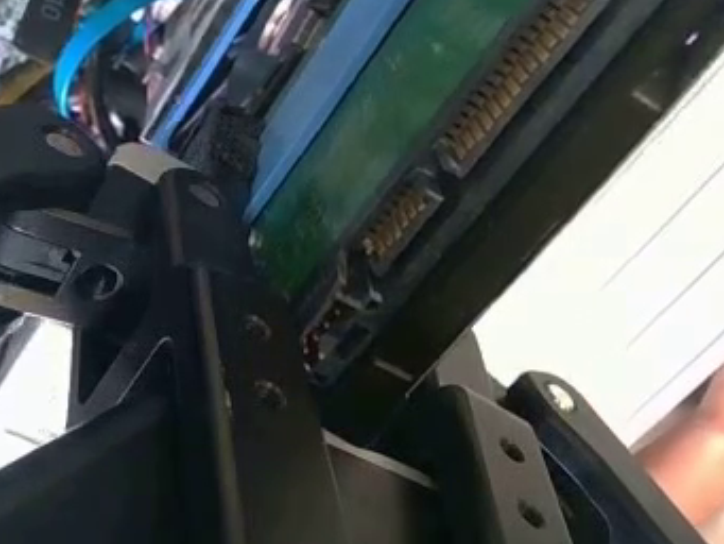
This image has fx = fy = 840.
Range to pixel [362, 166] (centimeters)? 11.3 cm
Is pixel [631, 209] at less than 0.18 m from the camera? no
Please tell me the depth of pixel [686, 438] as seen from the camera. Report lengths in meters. 0.605 m
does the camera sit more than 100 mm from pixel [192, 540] no
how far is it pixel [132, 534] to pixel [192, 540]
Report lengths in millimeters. 5 mm
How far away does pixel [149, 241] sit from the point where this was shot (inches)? 4.3 in
